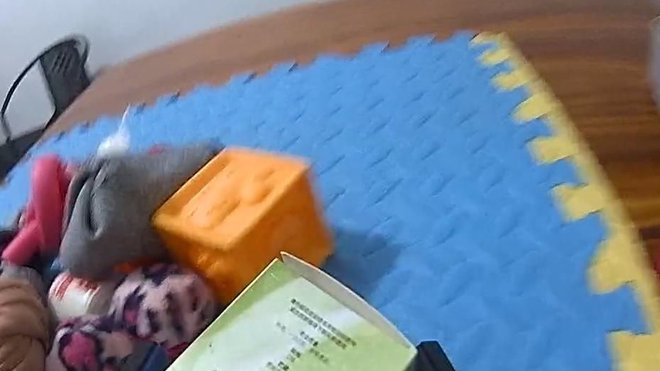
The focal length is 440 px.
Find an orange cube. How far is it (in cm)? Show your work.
Position in the image: (250, 207)
Edges: (169, 249), (313, 190)
Size in the image = √((313 - 169)² + (249 - 190)²) = 156 px
True size ≈ 6.8 cm
Distance from the camera = focal length · true size / size in the image = 440 · 6.8 / 156 = 19.2 cm
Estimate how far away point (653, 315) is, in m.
0.134
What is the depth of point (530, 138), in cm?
23.6
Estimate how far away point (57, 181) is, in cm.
22.4
